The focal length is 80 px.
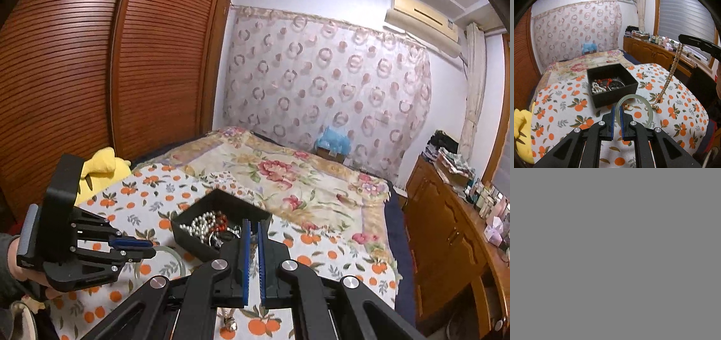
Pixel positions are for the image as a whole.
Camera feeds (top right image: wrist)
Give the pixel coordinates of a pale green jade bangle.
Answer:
(649, 109)

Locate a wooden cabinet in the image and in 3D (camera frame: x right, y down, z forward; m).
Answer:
(649, 54), at (0.647, -0.669, 1.389)

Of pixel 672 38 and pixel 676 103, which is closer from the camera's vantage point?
pixel 676 103

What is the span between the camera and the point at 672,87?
291 mm

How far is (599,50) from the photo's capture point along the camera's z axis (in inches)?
74.88

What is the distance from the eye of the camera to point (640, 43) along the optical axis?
1503 mm

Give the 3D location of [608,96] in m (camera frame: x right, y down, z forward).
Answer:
(-0.022, 0.021, 0.198)

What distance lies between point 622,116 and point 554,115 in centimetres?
22.2

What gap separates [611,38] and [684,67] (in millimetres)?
1802

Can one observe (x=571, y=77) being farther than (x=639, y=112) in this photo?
Yes

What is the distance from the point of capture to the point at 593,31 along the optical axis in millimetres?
1526

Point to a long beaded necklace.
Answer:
[669,77]

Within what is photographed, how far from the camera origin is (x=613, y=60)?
1.124 meters

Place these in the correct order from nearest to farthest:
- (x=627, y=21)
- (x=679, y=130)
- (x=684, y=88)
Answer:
(x=679, y=130) < (x=684, y=88) < (x=627, y=21)

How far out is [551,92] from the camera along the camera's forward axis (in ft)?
0.784

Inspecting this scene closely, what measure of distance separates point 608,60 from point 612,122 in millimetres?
1132

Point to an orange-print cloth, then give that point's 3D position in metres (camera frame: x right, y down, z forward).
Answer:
(565,109), at (-0.155, 0.066, 0.197)

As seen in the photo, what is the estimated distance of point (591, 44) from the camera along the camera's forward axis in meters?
1.704

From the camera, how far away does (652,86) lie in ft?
0.946

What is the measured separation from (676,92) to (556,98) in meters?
0.474

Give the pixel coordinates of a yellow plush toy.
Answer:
(521,129)

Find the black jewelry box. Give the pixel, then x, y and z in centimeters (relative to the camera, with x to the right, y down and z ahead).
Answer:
(615, 94), at (-0.6, 1.6, 20.2)

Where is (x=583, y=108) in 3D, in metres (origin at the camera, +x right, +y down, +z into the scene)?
(-0.097, 0.058, 0.209)
